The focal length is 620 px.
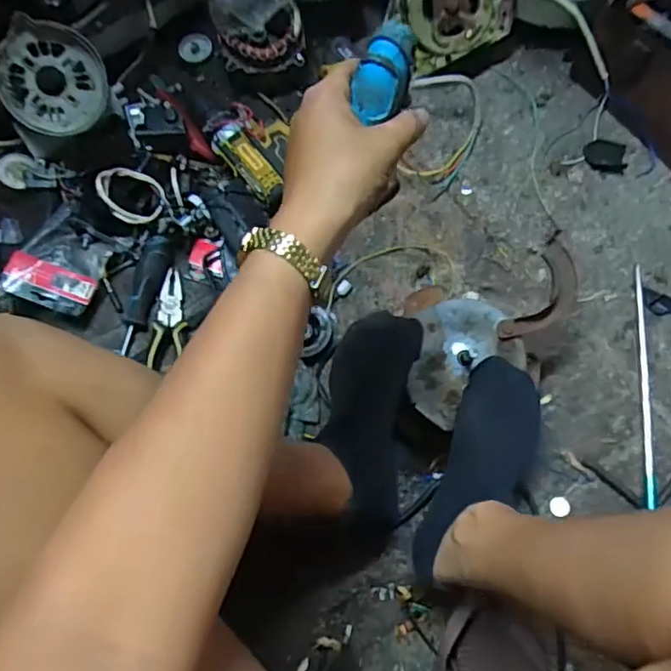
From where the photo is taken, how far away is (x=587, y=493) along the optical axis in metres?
0.70

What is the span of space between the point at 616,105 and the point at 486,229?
0.785 feet

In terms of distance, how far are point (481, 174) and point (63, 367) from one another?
0.63 metres

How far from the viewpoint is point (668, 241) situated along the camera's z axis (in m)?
0.77

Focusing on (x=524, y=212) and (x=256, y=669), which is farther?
(x=524, y=212)

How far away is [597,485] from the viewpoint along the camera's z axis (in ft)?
2.29

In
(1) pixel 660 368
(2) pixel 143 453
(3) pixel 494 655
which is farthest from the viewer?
(1) pixel 660 368

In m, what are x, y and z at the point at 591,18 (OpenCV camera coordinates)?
(0.304, -0.377, 0.742)

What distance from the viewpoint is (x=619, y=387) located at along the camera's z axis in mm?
729

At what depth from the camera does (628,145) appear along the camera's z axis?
80.9cm

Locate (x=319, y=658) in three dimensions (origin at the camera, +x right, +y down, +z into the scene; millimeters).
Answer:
(-17, 339, 654)

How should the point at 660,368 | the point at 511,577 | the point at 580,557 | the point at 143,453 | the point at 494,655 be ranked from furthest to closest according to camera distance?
the point at 660,368 → the point at 494,655 → the point at 511,577 → the point at 580,557 → the point at 143,453

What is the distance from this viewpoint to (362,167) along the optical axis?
0.35 m

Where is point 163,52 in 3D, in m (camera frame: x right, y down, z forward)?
(-0.228, -0.376, 0.830)

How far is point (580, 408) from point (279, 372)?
0.53 m

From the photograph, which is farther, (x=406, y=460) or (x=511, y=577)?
(x=406, y=460)

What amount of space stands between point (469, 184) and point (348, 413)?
14.77 inches

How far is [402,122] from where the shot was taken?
371mm

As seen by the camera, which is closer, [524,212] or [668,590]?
[668,590]

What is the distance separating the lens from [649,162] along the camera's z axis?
0.80 m

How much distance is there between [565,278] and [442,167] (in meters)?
0.26

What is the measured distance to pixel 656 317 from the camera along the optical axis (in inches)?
29.38

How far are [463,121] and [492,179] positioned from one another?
0.09m
